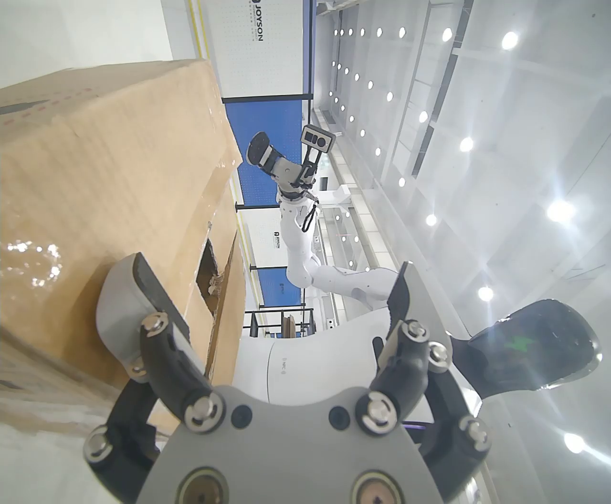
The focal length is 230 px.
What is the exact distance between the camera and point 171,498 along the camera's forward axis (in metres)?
0.043

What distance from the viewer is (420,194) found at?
5193 millimetres

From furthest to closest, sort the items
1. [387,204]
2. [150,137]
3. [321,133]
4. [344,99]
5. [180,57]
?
[344,99], [387,204], [180,57], [321,133], [150,137]

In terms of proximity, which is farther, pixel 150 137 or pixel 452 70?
pixel 452 70

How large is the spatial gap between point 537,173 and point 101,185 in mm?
4838

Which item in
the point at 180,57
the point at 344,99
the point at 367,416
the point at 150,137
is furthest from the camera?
the point at 344,99

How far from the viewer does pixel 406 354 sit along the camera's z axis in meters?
0.071

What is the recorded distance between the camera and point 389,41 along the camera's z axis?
5.116m

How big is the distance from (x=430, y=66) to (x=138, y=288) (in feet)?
20.988

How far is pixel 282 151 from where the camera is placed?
2892 mm

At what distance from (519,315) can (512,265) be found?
4282 millimetres

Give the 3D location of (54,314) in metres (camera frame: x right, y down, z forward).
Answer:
(-0.074, 0.018, 0.067)

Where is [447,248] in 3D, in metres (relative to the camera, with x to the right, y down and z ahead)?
(3.227, -0.148, 4.652)

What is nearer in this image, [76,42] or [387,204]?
[76,42]

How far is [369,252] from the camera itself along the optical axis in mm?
6060

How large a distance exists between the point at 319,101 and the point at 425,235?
17.206 ft

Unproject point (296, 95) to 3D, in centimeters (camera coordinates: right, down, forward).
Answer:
(4.6, -178.0, 248.4)

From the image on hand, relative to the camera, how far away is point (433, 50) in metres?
4.181

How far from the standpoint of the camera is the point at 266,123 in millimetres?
2678

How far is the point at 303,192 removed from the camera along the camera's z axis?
514 mm

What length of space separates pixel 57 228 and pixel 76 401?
0.069 m

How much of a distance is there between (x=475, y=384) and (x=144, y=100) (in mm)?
686

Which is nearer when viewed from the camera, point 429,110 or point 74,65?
point 74,65
